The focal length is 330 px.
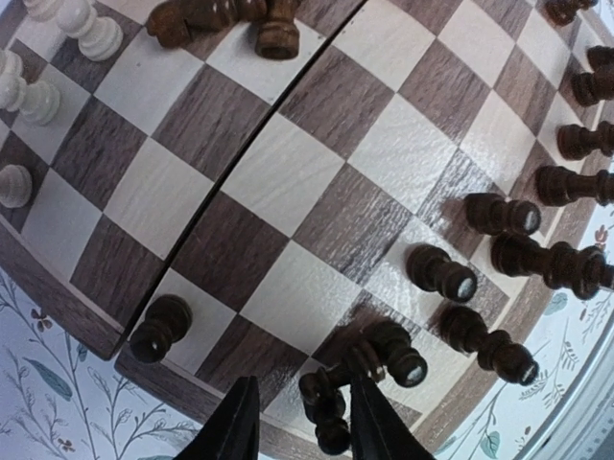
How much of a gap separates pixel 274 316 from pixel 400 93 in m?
0.087

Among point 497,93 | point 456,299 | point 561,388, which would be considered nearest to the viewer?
point 456,299

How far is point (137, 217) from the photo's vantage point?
98 mm

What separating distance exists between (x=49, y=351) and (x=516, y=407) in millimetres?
270

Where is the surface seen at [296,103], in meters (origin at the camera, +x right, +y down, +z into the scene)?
(-0.002, -0.039, 0.100)

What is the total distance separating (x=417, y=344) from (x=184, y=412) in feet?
0.306

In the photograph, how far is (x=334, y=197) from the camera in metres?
0.104

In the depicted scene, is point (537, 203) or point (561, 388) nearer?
point (537, 203)

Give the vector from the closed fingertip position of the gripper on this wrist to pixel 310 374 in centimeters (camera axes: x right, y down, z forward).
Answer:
(0.2, -0.2, 0.8)

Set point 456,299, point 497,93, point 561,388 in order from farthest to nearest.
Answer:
point 561,388
point 497,93
point 456,299

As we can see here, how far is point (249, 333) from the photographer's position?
0.347 ft

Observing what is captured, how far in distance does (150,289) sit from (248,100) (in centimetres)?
7.1

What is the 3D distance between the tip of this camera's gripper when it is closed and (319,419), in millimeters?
13

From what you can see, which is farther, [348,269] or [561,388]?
[561,388]

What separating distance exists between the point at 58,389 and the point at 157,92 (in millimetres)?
160

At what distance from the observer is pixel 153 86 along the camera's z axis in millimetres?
95

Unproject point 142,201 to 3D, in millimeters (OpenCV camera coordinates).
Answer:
(-53, -8, 98)

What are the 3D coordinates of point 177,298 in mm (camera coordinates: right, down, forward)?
(-42, 24, 101)

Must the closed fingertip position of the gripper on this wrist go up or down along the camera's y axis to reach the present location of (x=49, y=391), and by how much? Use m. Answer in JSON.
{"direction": "down", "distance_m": 0.040}

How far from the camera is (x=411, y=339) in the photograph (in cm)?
11.0

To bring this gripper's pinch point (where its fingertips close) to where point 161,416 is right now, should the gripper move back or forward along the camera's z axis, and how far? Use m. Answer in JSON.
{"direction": "forward", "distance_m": 0.039}

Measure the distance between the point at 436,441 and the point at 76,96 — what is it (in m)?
0.207

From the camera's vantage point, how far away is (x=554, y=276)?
8.1 cm

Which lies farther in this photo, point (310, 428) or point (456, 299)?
point (310, 428)

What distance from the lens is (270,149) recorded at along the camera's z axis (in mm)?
100

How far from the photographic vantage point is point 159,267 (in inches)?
3.97

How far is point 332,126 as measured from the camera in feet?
0.334
